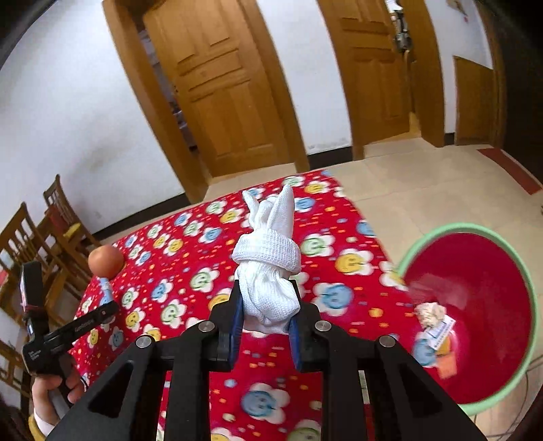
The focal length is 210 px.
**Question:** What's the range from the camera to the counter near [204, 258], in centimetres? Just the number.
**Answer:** 28.4

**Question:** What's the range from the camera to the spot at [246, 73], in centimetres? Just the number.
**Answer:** 118.0

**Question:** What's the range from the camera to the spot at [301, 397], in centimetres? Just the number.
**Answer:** 12.7

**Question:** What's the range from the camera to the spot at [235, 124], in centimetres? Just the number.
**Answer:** 150.5

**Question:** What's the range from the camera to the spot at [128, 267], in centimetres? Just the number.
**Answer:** 33.0

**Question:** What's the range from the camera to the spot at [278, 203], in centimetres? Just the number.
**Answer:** 12.0

